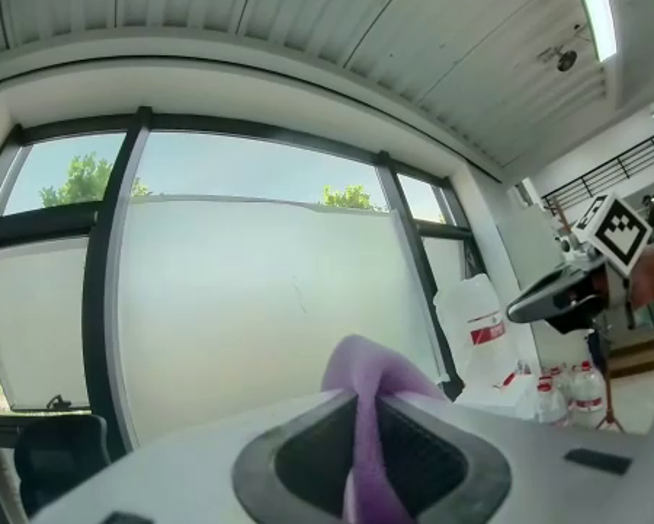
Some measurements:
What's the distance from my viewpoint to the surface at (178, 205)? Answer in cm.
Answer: ~98.0 centimetres
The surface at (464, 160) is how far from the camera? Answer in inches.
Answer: ~77.8 inches
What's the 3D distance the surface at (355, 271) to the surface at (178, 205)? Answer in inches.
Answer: ~39.0 inches
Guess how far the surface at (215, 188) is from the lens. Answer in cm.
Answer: ~111.6 centimetres
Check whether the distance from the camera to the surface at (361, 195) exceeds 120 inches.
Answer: no
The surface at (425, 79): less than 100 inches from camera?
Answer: yes
